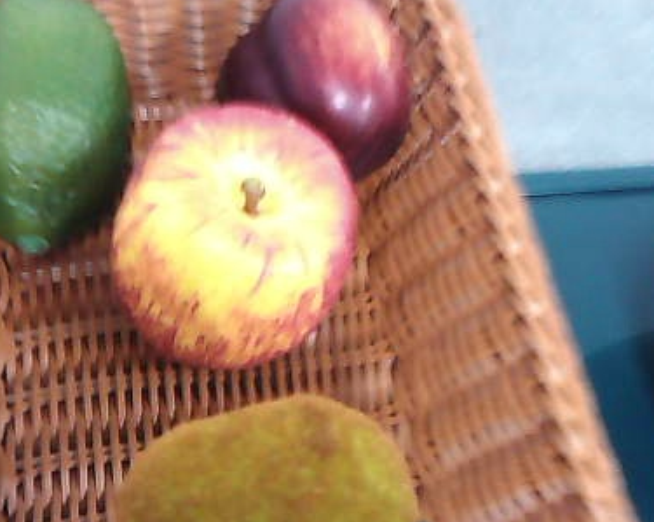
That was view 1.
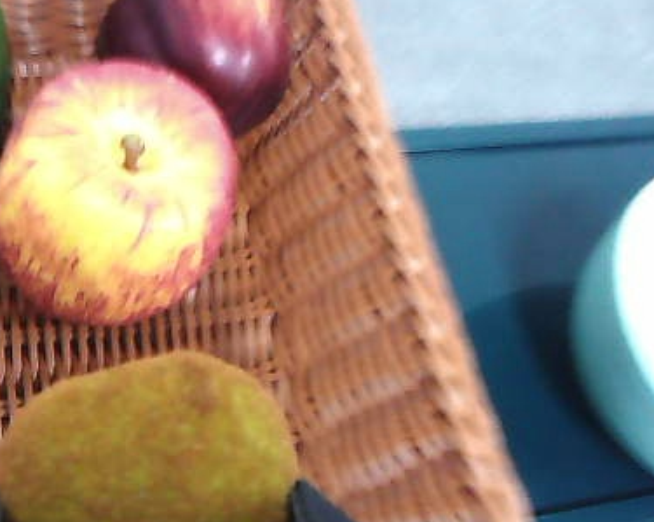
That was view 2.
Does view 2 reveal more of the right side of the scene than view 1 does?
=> Yes.
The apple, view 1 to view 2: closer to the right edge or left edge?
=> Left edge.
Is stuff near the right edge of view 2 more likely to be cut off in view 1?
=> Yes.
